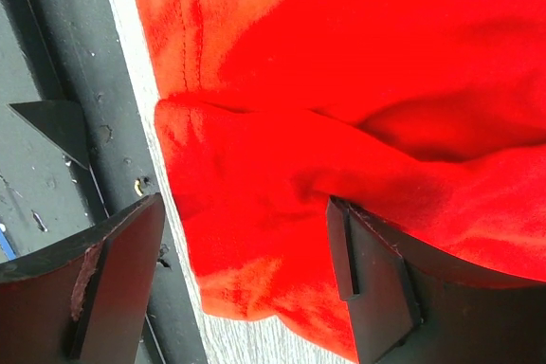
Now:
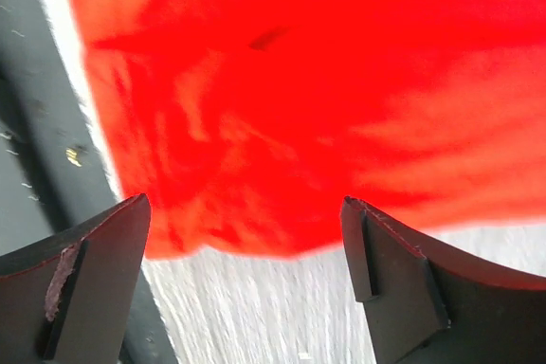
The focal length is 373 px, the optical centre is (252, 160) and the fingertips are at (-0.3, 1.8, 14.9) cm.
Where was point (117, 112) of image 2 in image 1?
[186, 163]
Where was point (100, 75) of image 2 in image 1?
[172, 126]
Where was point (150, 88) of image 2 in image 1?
[227, 144]
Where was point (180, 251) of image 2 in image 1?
[242, 315]
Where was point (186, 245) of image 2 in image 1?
[249, 312]
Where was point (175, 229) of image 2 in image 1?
[240, 292]
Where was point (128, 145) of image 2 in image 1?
[194, 199]
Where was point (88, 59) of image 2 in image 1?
[159, 107]
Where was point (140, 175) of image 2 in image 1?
[205, 230]
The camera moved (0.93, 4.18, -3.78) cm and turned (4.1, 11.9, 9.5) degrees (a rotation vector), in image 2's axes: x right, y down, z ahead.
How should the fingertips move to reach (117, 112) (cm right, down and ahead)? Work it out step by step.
Match in image 1: (186, 163)
Lens distortion: small
Without the rotation = (186, 163) rotated by (-4.1, -11.9, -9.5) degrees = (105, 209)
Parallax in y = 209 - 112 = 97 px
Pixels from centre = 209 - 160 = 49 px
Depth = (focal length × move down - pixels from centre × move ahead) / parallax = (373 × 4.18 - 49 × (-3.78)) / 97 = (1559.14 - (-185.22)) / 97 = 1744.36 / 97 = 18.0 cm
Right of the camera = (x - centre x) × depth / focal length = (117 - 252) × 18.0 / 373 = -6.5 cm
Down from the camera = (y - centre y) × depth / focal length = (112 - 160) × 18.0 / 373 = -2.3 cm
Offset = (right, down, depth) - fingertips = (-6.5, -2.3, 18.0) - (-0.3, 1.8, 14.9) = (-6.2, -4.1, 3.1) cm
Between the fingers? no
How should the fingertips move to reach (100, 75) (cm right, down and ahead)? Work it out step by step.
Match in image 1: (172, 126)
Lens distortion: small
Without the rotation = (172, 126) rotated by (-4.1, -11.9, -9.5) degrees = (84, 173)
Parallax in y = 173 - 75 = 98 px
Pixels from centre = 173 - 160 = 13 px
Depth = (focal length × move down - pixels from centre × move ahead) / parallax = (373 × 4.18 - 13 × (-3.78)) / 98 = (1559.14 - (-49.14)) / 98 = 1608.28 / 98 = 16.4 cm
Right of the camera = (x - centre x) × depth / focal length = (100 - 252) × 16.4 / 373 = -6.7 cm
Down from the camera = (y - centre y) × depth / focal length = (75 - 160) × 16.4 / 373 = -3.7 cm
Offset = (right, down, depth) - fingertips = (-6.7, -3.7, 16.4) - (-0.3, 1.8, 14.9) = (-6.4, -5.5, 1.5) cm
Between the fingers? no
